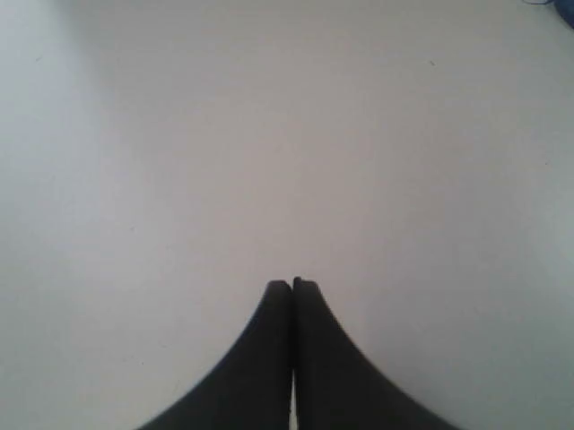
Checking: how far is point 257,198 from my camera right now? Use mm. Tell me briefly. It's 286 millimeters away.
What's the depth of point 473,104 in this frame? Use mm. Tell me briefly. The depth is 337 millimeters.
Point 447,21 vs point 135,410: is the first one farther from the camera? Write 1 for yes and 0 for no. 1
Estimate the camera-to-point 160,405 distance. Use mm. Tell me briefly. Depth: 204 millimeters.
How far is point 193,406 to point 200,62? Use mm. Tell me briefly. ~385 millimeters
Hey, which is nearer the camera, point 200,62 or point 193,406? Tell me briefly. Looks like point 193,406.
